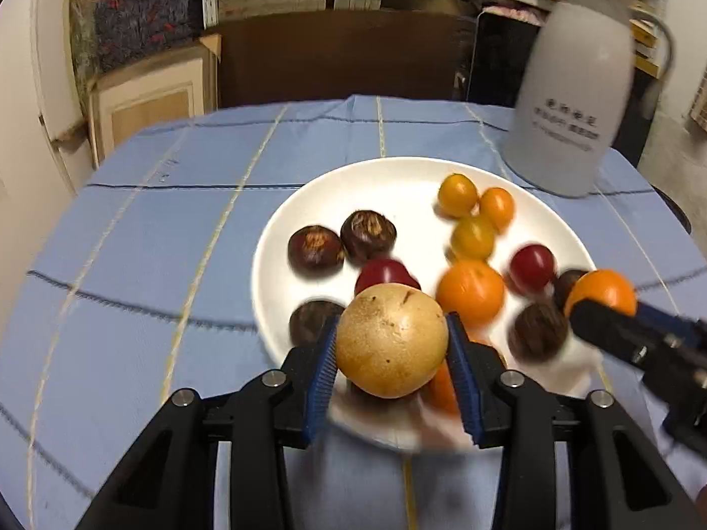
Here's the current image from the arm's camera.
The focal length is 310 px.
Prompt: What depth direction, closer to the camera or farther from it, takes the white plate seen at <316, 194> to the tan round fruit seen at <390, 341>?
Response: closer

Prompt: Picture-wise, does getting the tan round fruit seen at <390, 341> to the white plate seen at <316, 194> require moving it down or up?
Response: up

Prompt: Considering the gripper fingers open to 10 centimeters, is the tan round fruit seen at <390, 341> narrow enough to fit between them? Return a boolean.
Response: true

